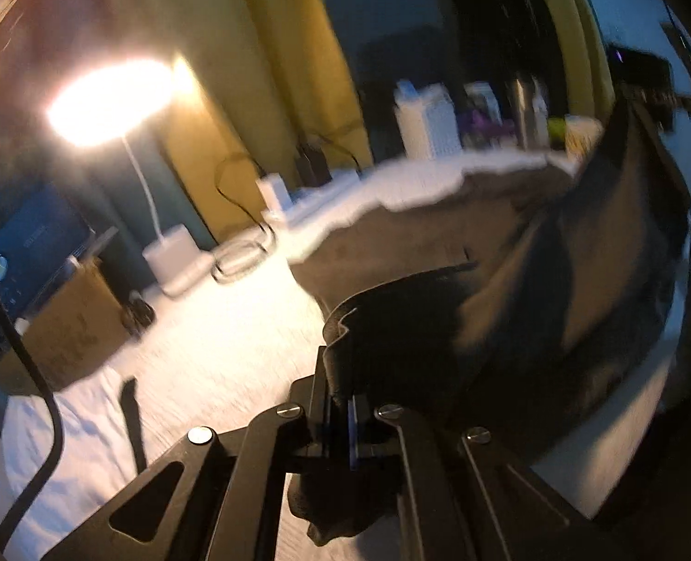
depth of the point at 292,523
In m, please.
About 0.132 m
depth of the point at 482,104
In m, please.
About 0.502 m
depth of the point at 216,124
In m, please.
About 0.347 m
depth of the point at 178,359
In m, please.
About 0.275 m
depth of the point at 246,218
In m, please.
About 0.484 m
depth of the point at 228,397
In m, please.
About 0.225 m
